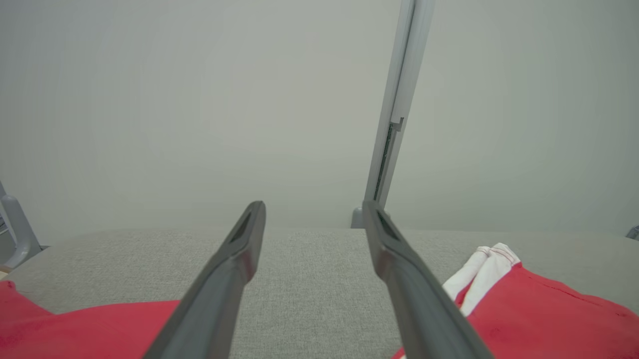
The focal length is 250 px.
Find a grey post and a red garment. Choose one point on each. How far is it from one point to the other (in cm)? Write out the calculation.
Grey post: pixel (385, 158), depth ~ 66.3 cm
Red garment: pixel (112, 330), depth ~ 17.3 cm
Difference across the image ~ 38.2 cm
Depth difference = 66.3 - 17.3 = 49.0 cm
Distance = sqrt(difference across the image**2 + depth difference**2) = sqrt(38.2**2 + 49.0**2) = 62.1 cm
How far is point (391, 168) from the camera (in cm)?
66.2
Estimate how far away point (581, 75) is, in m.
0.576
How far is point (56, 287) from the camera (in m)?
0.242
